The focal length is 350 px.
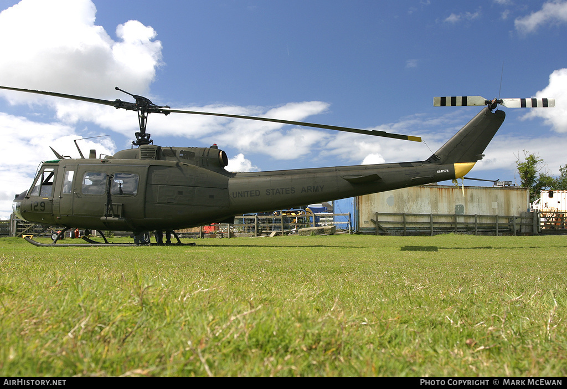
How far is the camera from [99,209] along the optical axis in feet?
34.8

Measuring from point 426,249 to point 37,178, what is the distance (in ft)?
39.9

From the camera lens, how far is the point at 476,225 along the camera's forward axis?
2216cm

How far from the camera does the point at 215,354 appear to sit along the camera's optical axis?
132cm

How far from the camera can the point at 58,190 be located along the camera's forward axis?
35.7 ft

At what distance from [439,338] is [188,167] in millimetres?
10032

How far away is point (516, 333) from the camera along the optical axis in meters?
1.74

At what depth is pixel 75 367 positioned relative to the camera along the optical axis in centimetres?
117

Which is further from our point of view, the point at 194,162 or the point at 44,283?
the point at 194,162

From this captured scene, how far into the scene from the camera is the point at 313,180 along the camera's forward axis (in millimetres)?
10352

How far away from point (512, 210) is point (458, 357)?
26650 mm

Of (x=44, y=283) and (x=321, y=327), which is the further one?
(x=44, y=283)

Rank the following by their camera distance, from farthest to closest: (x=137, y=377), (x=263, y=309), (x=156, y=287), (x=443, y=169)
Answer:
1. (x=443, y=169)
2. (x=156, y=287)
3. (x=263, y=309)
4. (x=137, y=377)

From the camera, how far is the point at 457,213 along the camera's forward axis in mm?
22656

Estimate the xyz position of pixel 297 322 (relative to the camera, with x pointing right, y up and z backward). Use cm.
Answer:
(7, -61, -166)

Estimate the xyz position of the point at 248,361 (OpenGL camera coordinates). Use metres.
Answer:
(-0.13, -0.62, -1.29)

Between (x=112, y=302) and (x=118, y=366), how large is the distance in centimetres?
72

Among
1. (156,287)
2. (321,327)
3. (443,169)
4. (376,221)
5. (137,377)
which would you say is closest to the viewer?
(137,377)

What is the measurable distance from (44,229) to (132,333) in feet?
56.6

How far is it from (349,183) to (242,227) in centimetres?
1415

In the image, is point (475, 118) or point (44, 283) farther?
point (475, 118)

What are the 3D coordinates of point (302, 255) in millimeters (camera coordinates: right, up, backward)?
(399, -1304, -7465)

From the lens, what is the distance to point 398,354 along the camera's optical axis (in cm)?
148
